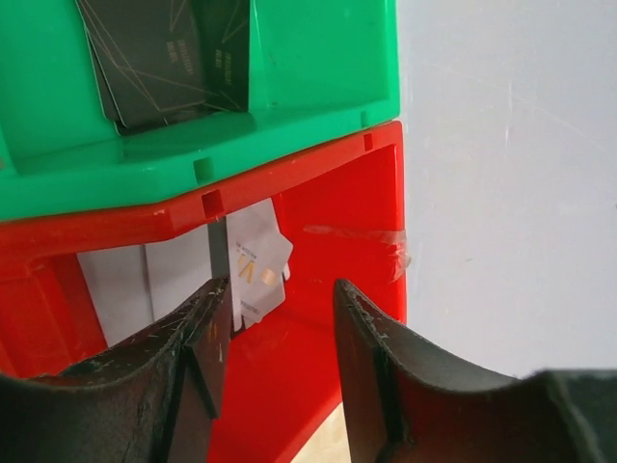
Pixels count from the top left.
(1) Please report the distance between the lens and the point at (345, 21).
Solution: around 194 millimetres
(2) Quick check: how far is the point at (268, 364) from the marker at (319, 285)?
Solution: not in this picture
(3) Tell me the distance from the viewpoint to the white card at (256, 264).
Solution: around 243 millimetres
